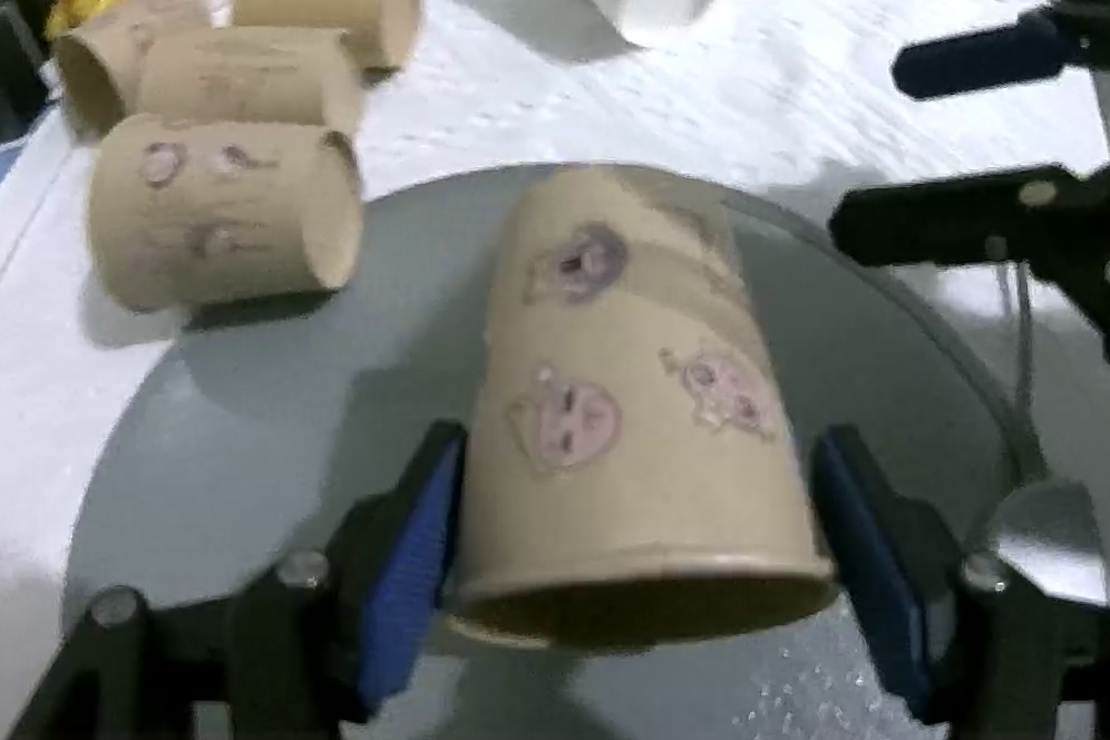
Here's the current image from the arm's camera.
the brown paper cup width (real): 2 inches
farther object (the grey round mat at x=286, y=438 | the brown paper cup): the grey round mat
